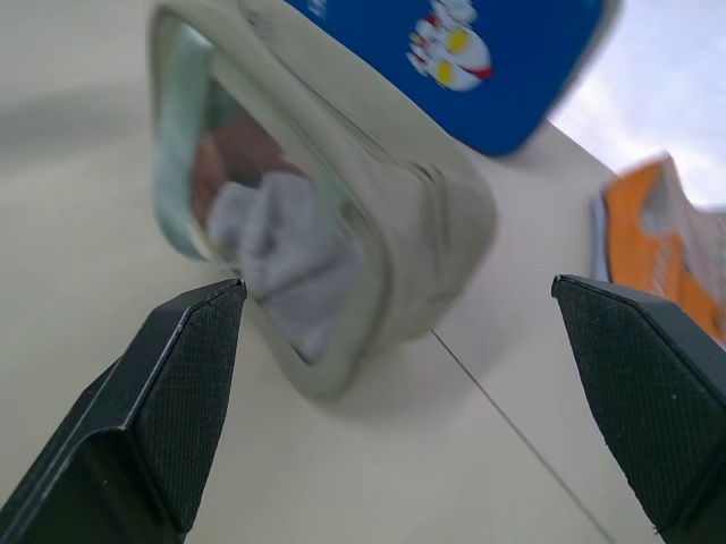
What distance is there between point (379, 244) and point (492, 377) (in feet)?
0.679

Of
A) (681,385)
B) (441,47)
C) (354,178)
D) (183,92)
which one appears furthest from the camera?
(441,47)

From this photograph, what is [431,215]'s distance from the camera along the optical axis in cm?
19.7

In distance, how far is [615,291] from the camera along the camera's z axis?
83 mm

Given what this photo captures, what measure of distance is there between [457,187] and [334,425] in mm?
163

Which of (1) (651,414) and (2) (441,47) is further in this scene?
(2) (441,47)

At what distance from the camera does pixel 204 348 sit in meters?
0.078

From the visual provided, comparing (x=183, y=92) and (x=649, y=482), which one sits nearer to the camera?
(x=649, y=482)

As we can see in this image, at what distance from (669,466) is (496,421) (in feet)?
0.876

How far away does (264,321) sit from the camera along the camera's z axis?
0.299 metres

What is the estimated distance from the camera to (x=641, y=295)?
80mm

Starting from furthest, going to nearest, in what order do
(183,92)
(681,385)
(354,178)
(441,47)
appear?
1. (441,47)
2. (183,92)
3. (354,178)
4. (681,385)

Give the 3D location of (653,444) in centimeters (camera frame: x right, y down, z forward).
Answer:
(4.6, 2.7, 6.9)

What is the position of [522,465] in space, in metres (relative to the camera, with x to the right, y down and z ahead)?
(0.111, 0.130, 0.297)

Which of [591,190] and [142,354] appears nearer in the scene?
[142,354]

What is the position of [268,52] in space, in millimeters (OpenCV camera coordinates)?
(-35, -86, 174)

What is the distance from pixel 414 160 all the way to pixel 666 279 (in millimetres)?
354

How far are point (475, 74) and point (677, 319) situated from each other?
1.498 ft

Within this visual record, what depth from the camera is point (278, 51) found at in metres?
0.183

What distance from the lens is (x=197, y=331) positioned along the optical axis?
2.95 inches

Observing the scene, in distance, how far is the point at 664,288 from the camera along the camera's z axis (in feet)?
1.358

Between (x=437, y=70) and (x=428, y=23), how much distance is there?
0.159ft

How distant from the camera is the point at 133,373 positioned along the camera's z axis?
0.063 meters
